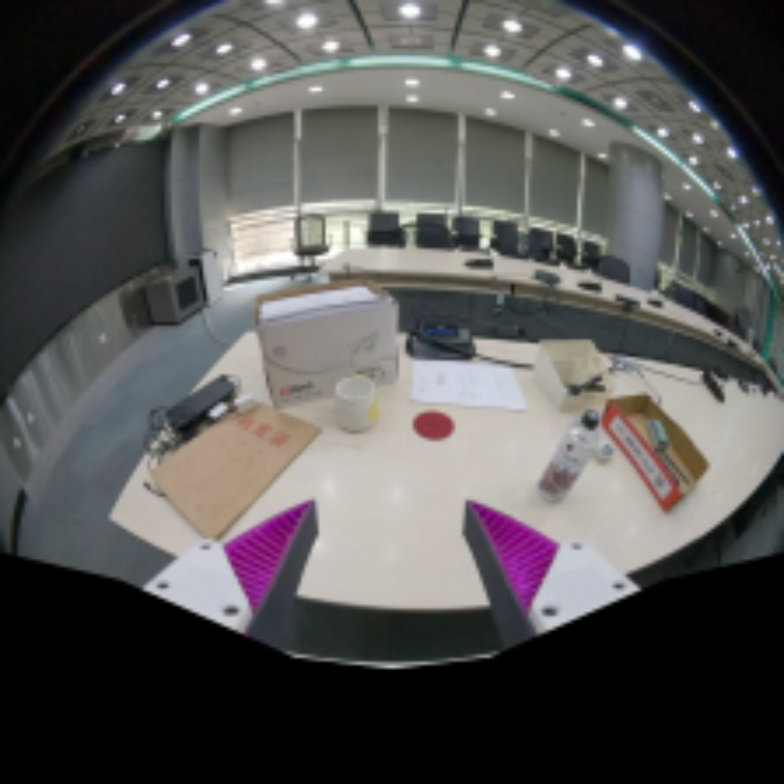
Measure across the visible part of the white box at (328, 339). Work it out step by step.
Physical size: about 30.8 cm
Edge pixels: (263, 353), (397, 326)
Apparent size = sqrt((397 - 263)^2 + (353 - 326)^2) = 137 px
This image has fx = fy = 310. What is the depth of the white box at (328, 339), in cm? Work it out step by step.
Distance from the camera = focal length * physical size / apparent size = 310 * 30.8 / 137 = 69.7 cm
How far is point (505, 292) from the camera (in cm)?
190.9
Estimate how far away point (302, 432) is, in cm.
63.4
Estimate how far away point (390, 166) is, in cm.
404.0
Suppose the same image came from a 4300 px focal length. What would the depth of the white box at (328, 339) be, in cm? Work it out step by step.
Distance from the camera = focal length * physical size / apparent size = 4300 * 30.8 / 137 = 966.7 cm
